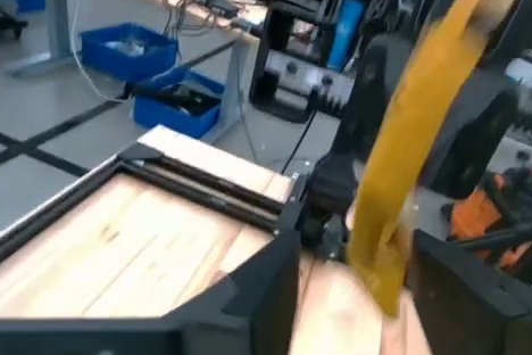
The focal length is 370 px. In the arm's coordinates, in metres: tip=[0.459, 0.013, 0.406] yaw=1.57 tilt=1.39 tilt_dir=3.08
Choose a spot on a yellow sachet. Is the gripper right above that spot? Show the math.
Yellow sachet: at (415, 157)
Spot straight below the gripper: (355, 248)
Offset right in the image ≈ 0.003 m
Offset up in the image ≈ 0.002 m
Image right, in the arm's axes = (cos(yaw), sin(yaw)) = (cos(1.57), sin(1.57)) = (0.001, 1.000)
Image up, in the arm's axes = (-sin(yaw), cos(yaw)) = (-1.000, 0.001)
Move = offset right · image right + offset up · image up = 0.003 · (0.001, 1.000) + 0.002 · (-1.000, 0.001) = (-0.002, 0.003) m
New position = tip + move = (0.459, 0.013) + (-0.002, 0.003) = (0.457, 0.016) m
Distance to move = √((-0.002)² + 0.003²) = 0.004 m
Lined up (within 0.02 m)? 0.004 < 0.02, so yes
